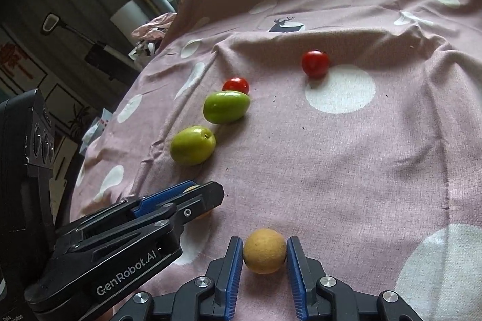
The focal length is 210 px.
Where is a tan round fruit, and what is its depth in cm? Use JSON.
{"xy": [265, 247], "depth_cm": 11.0}
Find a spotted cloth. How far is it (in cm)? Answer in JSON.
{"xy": [374, 162], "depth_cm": 12.9}
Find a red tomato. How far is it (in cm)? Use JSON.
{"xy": [315, 63], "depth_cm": 16.9}
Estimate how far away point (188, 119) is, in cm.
20.2
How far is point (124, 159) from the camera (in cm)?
25.2
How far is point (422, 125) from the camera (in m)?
0.113
